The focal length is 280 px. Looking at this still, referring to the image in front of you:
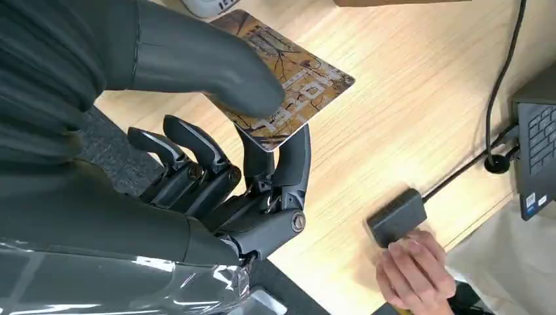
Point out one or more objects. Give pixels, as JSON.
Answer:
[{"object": "card", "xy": [289, 79]}]

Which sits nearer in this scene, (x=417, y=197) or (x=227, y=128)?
(x=227, y=128)

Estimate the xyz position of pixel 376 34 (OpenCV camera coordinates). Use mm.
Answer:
(86, -110, 249)

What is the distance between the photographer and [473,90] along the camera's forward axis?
0.341 metres

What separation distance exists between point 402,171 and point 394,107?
0.097 metres

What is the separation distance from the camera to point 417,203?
38.0 cm

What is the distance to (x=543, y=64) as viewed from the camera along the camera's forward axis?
37.2cm

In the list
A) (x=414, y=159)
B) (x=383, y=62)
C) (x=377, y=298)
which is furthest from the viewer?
(x=377, y=298)

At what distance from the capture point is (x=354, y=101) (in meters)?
0.272

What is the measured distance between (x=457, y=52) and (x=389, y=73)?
0.091 metres

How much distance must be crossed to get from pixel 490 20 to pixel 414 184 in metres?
0.204

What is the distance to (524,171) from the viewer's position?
1.416ft

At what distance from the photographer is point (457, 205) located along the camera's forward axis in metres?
0.452

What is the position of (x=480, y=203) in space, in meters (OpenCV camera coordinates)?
(0.347, 0.076, 0.483)

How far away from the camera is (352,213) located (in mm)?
357

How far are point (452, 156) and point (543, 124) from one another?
131 millimetres

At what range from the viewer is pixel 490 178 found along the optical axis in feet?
1.496

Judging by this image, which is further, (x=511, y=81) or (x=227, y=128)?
(x=511, y=81)
